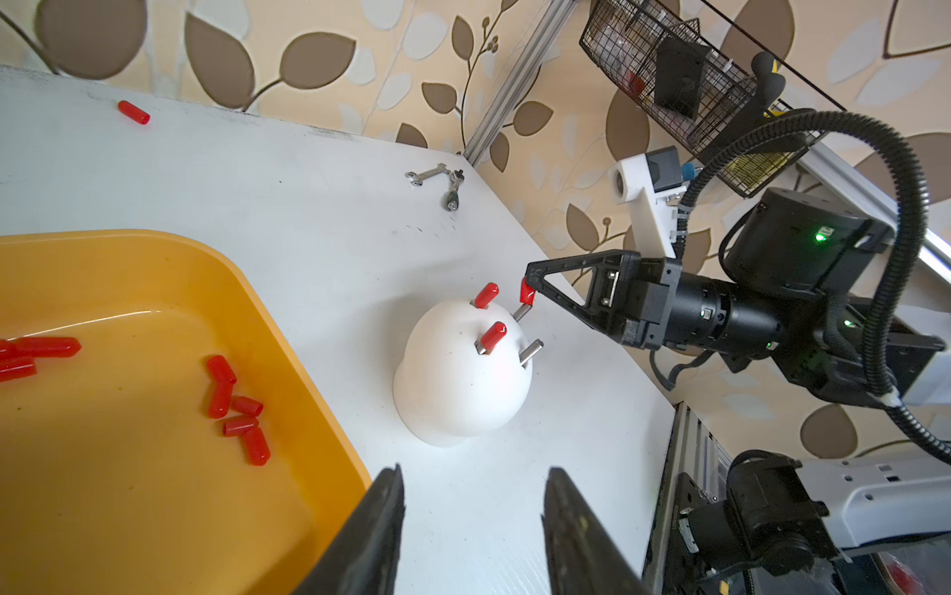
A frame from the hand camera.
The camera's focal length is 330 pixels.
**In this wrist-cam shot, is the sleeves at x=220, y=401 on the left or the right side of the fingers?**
Left, I think.

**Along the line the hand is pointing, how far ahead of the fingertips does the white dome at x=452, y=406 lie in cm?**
12.8 cm ahead.

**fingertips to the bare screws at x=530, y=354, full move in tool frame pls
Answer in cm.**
Measured from the fingertips in the end effector's frame, the bare screws at x=530, y=354 lie 4.6 cm right, 7.6 cm down and 16.2 cm forward.

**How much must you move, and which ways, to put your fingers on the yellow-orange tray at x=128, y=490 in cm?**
Shift 19.2 cm left, 8.5 cm down and 5.6 cm forward.

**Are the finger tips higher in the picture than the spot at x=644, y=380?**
No.

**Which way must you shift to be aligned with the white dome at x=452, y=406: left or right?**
Left, as far as I can tell.

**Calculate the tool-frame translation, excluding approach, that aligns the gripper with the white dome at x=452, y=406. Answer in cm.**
To line the gripper up with the white dome at x=452, y=406 in its own frame, it should move 1.6 cm left and 9.7 cm down.

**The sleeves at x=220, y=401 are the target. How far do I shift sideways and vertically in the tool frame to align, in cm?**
To center the sleeves at x=220, y=401 on the tool axis, the gripper moves 17.4 cm left and 7.4 cm down.

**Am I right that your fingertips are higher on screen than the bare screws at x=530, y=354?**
No.

